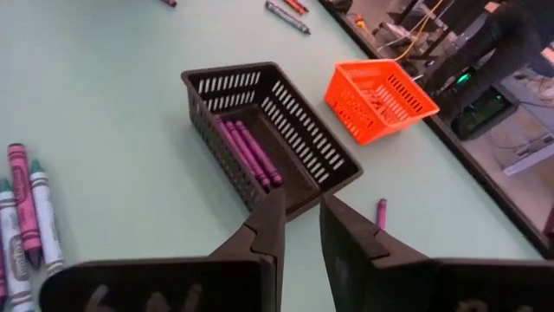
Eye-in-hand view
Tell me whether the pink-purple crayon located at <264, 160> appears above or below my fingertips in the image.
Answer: The pink-purple crayon located at <264, 160> appears above the fingertips in the image.
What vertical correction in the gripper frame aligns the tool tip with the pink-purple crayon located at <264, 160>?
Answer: The up/down offset of the pink-purple crayon located at <264, 160> from the tool axis, in the gripper's frame, is 1.8 in down.
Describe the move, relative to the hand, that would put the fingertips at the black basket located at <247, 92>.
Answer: To get to the black basket: 1.9 in left, 0.5 in up and 8.3 in forward.
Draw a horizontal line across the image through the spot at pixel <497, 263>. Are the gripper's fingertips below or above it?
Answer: The gripper's fingertips appear above the spot at pixel <497, 263> in the image.
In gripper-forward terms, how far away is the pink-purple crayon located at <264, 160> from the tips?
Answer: Approx. 6.2 in.
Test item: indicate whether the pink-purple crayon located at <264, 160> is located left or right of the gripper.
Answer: Left!
